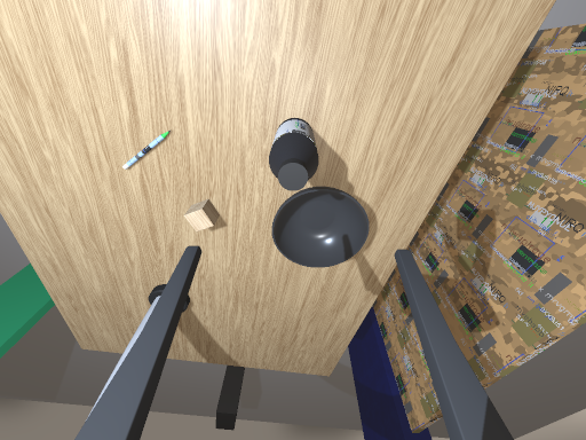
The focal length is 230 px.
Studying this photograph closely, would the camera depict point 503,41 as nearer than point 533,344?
Yes

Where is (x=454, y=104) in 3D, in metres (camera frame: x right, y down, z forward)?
(0.226, -0.161, 0.326)

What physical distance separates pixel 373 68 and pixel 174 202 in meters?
0.38

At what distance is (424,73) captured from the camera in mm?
306

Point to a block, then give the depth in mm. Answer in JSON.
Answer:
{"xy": [202, 215], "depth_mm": 392}

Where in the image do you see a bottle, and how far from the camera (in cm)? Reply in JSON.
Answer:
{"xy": [294, 152], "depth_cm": 24.1}

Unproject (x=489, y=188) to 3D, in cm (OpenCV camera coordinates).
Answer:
(49.4, -7.9, 58.7)

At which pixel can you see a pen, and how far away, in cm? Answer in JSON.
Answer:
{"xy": [145, 150], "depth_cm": 36.2}

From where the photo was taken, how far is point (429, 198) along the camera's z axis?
408 millimetres

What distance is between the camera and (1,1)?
275 millimetres

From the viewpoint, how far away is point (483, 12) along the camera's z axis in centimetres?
27.2

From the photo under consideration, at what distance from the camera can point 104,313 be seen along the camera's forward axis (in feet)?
2.00

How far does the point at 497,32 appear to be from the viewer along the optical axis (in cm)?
28.2

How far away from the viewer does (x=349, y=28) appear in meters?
0.28

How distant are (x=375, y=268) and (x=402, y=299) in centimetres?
46.8

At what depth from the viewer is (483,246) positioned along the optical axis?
57.6 cm

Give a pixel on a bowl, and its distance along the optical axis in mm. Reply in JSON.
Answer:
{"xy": [319, 227], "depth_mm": 441}

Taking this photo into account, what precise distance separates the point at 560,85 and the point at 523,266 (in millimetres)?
371

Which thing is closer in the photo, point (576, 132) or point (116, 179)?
point (116, 179)

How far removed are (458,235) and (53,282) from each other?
1.04 m
